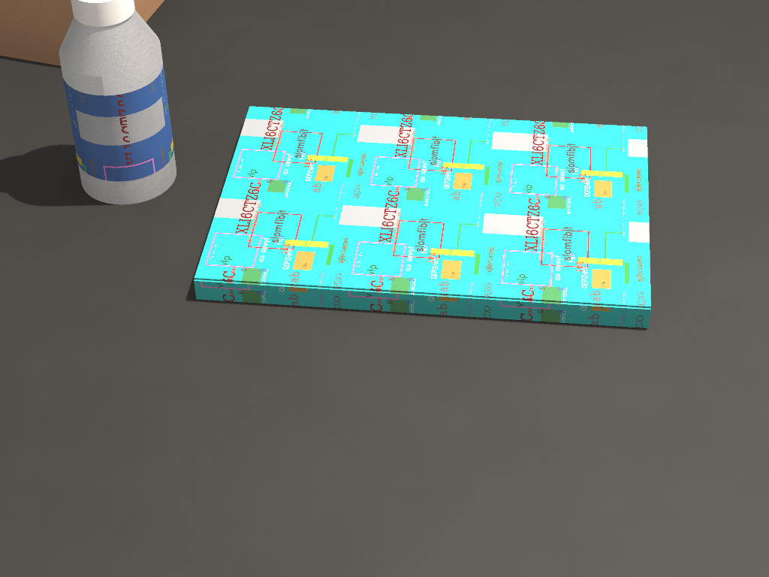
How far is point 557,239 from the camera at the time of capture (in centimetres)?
76.1

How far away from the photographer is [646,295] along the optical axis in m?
0.728

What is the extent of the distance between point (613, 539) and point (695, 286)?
0.168 m

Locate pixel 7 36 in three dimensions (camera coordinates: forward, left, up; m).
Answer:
(0.909, 0.220, 0.147)

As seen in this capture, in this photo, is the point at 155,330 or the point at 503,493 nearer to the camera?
the point at 503,493

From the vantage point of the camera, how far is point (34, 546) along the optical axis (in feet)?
2.083

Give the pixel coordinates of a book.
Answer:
[434, 217]

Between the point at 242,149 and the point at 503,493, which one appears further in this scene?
the point at 242,149

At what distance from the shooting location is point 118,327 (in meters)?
0.736

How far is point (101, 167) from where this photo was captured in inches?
31.30

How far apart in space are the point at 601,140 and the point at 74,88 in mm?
274

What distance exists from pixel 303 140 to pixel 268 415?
0.194m

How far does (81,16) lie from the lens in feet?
2.465

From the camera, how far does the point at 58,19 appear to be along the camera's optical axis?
0.888 meters

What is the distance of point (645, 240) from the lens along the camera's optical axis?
75.9 centimetres

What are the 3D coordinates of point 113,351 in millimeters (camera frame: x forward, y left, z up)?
(723, 126, -29)

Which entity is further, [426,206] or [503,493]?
[426,206]

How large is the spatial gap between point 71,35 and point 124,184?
82 mm
